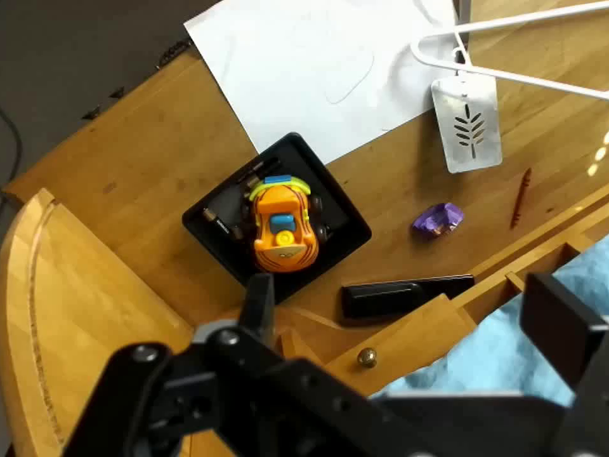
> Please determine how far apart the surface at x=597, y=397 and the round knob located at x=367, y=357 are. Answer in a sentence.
The segment joining the surface at x=597, y=397 and the round knob located at x=367, y=357 has a length of 408 mm.
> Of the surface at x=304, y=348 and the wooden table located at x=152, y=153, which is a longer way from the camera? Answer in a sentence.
In terms of distance to the camera, between the surface at x=304, y=348 and the wooden table located at x=152, y=153 the larger belongs to the surface at x=304, y=348.
